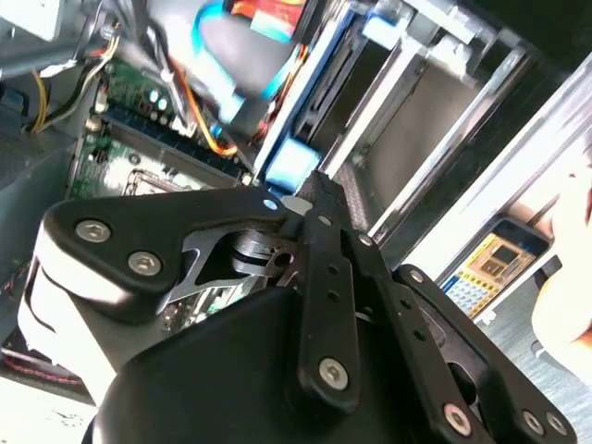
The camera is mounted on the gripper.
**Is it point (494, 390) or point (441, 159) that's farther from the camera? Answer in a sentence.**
Point (441, 159) is further away.

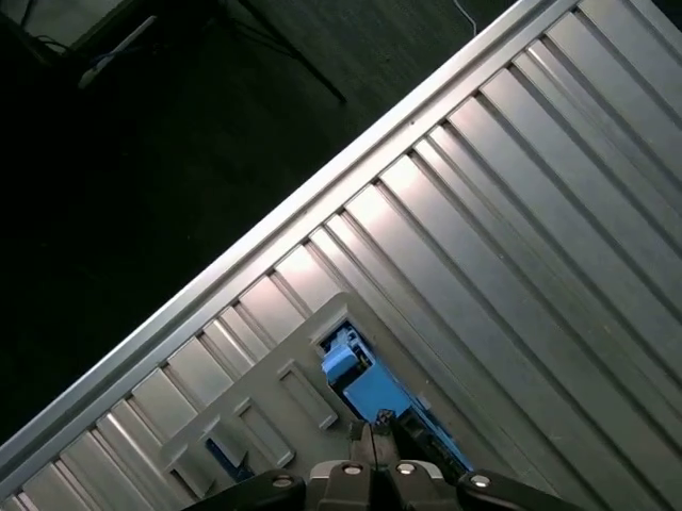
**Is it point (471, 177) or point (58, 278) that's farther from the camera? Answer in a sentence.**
Point (58, 278) is further away.

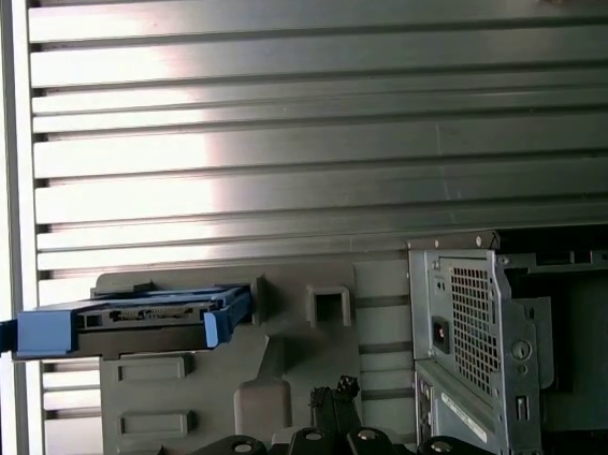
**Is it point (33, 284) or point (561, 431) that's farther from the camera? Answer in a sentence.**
Point (33, 284) is further away.

